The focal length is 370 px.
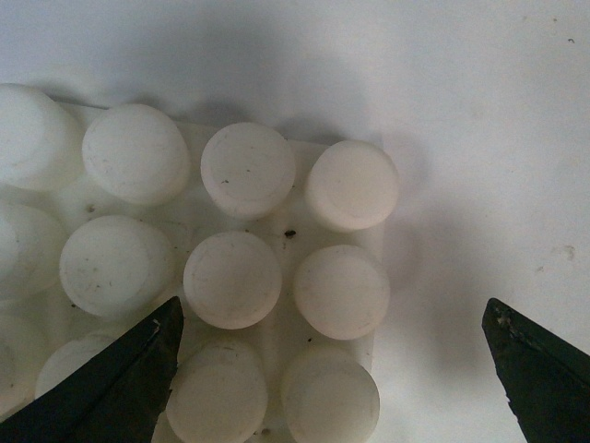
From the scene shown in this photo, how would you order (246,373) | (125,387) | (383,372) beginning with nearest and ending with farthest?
1. (125,387)
2. (246,373)
3. (383,372)

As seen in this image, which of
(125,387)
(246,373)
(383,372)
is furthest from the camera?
(383,372)

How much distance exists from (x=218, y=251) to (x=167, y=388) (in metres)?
0.036

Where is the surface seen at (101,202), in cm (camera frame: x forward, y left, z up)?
(10.9, 5.8, 0.7)

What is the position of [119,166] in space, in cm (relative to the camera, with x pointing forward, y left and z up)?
(9.5, 4.6, 1.6)

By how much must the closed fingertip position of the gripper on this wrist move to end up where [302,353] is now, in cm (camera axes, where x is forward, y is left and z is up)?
(0.6, 0.6, -1.4)

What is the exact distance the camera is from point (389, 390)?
0.124 m

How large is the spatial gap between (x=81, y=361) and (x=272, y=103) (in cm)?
9.9

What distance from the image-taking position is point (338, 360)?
98 millimetres

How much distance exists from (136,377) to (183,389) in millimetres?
17

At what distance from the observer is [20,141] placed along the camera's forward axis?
0.095 metres

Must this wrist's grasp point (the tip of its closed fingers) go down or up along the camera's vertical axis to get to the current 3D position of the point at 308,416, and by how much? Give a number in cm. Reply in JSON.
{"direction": "down", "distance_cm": 2.6}

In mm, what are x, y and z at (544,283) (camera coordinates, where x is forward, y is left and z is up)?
(133, -91, -21)

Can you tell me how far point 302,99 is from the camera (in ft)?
0.439

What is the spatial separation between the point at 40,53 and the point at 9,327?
9.2 centimetres

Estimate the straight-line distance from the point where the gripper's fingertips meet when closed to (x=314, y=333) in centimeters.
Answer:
1.5

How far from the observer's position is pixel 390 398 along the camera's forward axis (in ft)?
0.407

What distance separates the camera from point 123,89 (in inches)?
5.04

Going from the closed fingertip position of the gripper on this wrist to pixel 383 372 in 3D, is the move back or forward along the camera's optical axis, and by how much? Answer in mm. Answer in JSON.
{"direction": "forward", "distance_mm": 24}

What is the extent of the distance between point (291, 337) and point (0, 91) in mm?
103

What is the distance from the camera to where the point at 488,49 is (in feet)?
0.466

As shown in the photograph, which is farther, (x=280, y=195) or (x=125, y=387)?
(x=280, y=195)

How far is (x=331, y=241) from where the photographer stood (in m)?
0.114

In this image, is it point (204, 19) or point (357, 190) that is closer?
point (357, 190)

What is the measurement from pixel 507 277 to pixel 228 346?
0.333 ft

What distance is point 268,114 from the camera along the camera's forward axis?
0.132m

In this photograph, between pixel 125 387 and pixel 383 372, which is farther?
pixel 383 372
